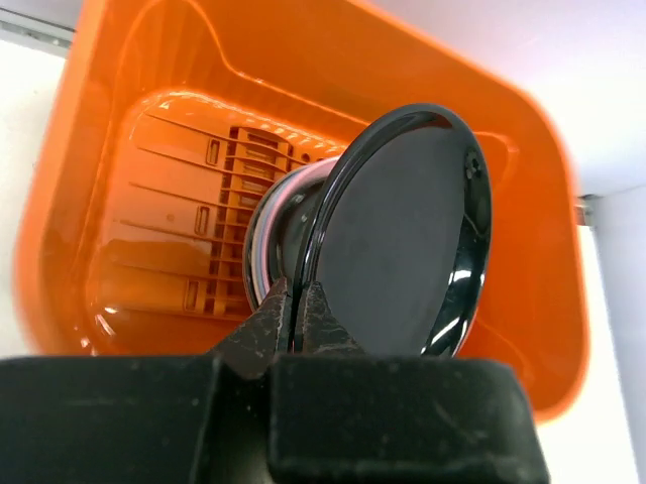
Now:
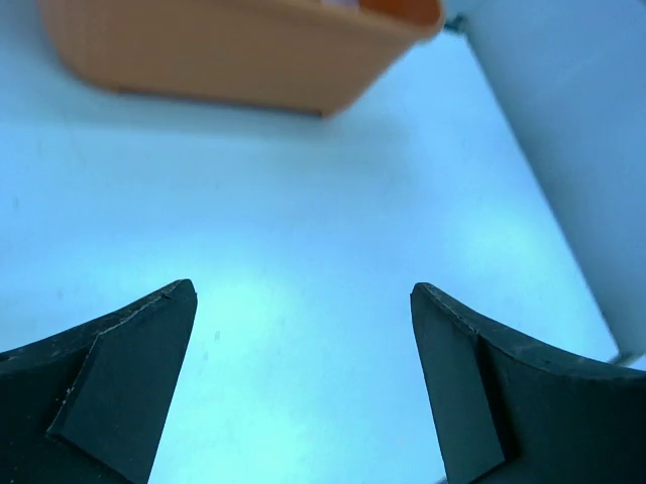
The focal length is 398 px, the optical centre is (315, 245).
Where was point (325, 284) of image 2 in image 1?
out of view
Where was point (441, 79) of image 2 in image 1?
hidden
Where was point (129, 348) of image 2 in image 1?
on the gripper
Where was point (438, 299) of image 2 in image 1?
on the gripper
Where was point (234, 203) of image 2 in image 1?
out of view
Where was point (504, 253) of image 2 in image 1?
out of view
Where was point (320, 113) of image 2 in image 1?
hidden
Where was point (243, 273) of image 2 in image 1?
out of view
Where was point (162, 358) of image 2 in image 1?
on the gripper
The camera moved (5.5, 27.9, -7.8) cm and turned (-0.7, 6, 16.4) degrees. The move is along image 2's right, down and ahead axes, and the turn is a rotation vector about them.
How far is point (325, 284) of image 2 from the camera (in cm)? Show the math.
In image 1: out of view, so can't triangulate
Depth by eye: about 41.1 cm
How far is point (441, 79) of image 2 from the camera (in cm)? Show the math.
In image 1: hidden, so can't triangulate
Depth by eye: about 66.6 cm
